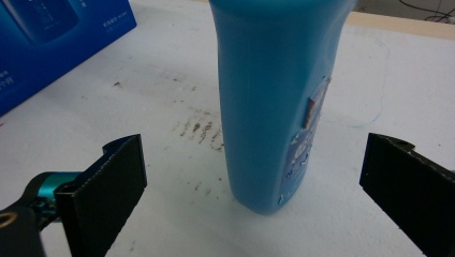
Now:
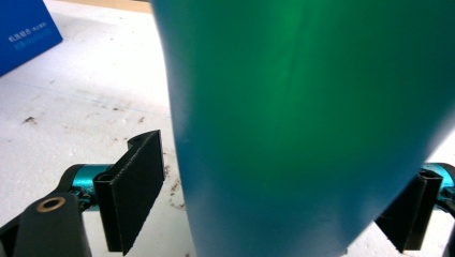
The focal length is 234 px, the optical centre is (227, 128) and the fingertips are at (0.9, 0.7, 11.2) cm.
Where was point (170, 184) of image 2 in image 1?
[211, 134]
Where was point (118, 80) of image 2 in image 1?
[177, 58]
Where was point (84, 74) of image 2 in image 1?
[153, 52]
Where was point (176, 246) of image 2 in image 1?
[213, 172]
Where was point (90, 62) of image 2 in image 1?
[157, 43]
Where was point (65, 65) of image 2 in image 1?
[139, 45]
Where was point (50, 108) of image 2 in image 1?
[130, 77]
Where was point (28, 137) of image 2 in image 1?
[117, 95]
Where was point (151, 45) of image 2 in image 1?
[204, 30]
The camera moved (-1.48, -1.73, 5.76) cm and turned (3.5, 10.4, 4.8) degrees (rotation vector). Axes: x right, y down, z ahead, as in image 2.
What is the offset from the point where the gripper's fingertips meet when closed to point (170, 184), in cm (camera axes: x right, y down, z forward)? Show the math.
Match in image 1: (211, 134)
Lens distortion: small
Corrected for the turn = (211, 134) rotated by (-3.5, -10.4, -4.8) degrees = (168, 152)
Disparity in y = 152 - 184 = -32 px
Pixels from centre = 152 - 128 = 24 px
Depth = (focal length * move down - pixels from centre * move ahead) / disparity = (234 * (-1.73) - 24 * 5.76) / (-32) = (-404.82 - 138.24) / (-32) = -543.06 / (-32) = 17.0 cm
Right of the camera = (x - centre x) * depth / focal length = (170 - 227) * 17.0 / 234 = -4.1 cm
Down from the camera = (y - centre y) * depth / focal length = (184 - 128) * 17.0 / 234 = 4.1 cm
Offset = (right, down, depth) - fingertips = (-4.1, 4.1, 17.0) - (0.9, 0.7, 11.2) = (-5.0, 3.4, 5.8) cm
If I closed now, would that point be between the fingertips? no
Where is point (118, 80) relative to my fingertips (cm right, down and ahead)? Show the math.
Match in image 1: (177, 58)
Lens distortion: small
Corrected for the turn = (177, 58) rotated by (-3.5, -10.4, -4.8) degrees = (126, 76)
Disparity in x = 126 - 118 = 8 px, too small to triangulate
Depth ~ 25.2 cm
Right of the camera = (x - centre x) * depth / focal length = (118 - 227) * 25.2 / 234 = -11.7 cm
Down from the camera = (y - centre y) * depth / focal length = (80 - 128) * 25.2 / 234 = -5.2 cm
Offset = (right, down, depth) - fingertips = (-11.7, -5.2, 25.2) - (0.9, 0.7, 11.2) = (-12.6, -5.9, 14.0) cm
If I closed now, would that point be between the fingertips? no
